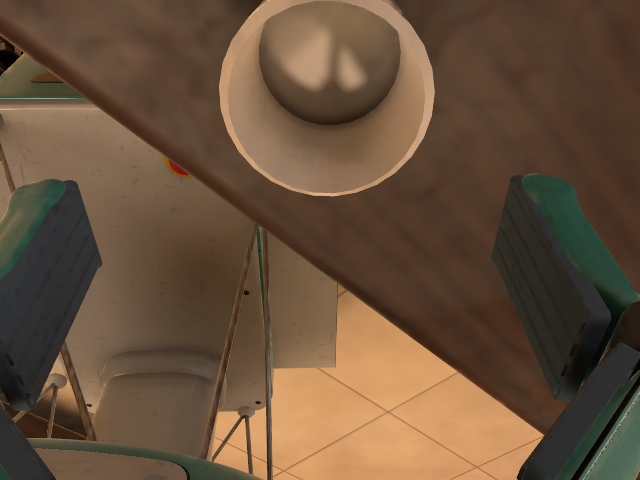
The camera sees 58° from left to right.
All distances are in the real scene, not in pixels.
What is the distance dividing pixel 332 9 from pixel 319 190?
87 mm

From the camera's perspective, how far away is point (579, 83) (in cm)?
28.5

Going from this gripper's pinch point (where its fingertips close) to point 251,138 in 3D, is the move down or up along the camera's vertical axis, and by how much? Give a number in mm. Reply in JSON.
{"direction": "up", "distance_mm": 36}

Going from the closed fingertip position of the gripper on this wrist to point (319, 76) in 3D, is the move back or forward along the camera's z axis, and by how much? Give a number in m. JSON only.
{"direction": "forward", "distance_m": 0.135}

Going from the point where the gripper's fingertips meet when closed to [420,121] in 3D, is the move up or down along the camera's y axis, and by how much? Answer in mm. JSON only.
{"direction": "up", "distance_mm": 39}

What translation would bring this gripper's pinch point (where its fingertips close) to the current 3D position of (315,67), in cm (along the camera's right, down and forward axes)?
(0.3, -7.6, 13.2)

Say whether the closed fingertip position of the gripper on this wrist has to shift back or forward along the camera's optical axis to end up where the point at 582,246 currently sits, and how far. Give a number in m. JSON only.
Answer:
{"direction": "back", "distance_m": 0.028}

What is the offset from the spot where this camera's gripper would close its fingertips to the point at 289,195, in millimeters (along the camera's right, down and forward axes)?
(-12, -20, 188)

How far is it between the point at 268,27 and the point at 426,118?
9.4cm

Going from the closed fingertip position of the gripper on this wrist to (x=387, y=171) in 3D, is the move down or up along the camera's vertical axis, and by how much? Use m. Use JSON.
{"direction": "up", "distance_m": 0.022}

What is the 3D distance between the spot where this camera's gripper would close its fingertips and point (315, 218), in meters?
0.198

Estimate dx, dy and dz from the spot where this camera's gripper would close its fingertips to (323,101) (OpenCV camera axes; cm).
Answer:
(0.7, -6.2, 14.1)

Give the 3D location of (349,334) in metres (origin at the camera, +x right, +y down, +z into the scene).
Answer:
(0.057, 0.183, 1.112)

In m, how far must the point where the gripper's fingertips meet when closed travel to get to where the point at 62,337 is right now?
0.057

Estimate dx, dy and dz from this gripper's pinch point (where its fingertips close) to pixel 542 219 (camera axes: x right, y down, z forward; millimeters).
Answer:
(51, 1, -20)

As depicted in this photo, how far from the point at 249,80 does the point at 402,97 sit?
6.7cm

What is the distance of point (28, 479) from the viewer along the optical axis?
0.073 meters

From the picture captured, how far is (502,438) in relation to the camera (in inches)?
53.25

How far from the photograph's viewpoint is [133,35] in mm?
266

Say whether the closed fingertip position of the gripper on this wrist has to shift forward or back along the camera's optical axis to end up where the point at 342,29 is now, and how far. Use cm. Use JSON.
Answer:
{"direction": "forward", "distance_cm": 12.3}
